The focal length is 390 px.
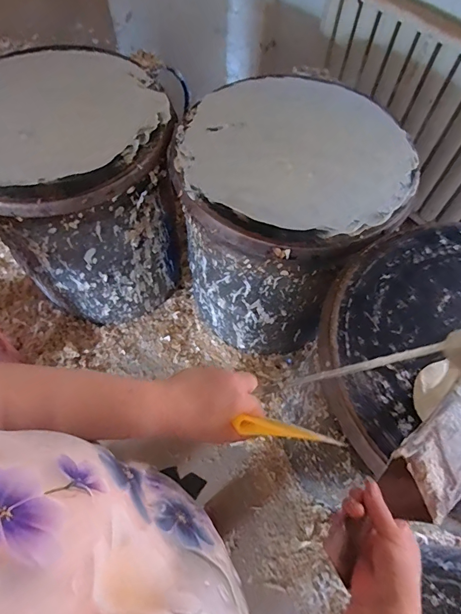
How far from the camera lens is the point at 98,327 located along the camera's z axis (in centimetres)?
147.0

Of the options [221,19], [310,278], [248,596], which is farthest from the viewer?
[221,19]

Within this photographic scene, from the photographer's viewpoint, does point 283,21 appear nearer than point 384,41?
No

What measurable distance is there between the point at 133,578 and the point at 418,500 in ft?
1.066

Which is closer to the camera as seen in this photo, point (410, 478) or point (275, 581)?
point (410, 478)

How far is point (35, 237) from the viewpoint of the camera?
3.346ft

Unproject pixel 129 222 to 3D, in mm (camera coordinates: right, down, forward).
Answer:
(-271, -229, 1052)

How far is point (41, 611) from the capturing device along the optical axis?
18.7 cm

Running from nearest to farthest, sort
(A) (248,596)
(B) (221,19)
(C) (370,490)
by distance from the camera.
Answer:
(C) (370,490), (A) (248,596), (B) (221,19)

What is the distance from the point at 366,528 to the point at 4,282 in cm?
163.4

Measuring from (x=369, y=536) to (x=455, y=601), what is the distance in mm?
537

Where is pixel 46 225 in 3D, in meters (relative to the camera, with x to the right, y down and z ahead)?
(-0.451, -0.200, 0.960)

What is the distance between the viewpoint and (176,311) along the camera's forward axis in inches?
60.55

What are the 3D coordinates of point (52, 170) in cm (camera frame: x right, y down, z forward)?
(-45.0, -34.7, 99.0)

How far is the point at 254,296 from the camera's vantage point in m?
1.075

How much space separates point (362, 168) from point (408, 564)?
0.779m

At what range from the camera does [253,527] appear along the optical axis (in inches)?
47.29

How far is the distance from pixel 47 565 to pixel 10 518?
1.21 inches

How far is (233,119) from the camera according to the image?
943 mm

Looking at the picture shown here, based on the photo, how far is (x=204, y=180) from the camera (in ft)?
2.862

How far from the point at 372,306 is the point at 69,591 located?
64.2 cm

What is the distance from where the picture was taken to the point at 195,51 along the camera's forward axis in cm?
166.5

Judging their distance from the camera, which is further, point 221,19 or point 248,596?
point 221,19
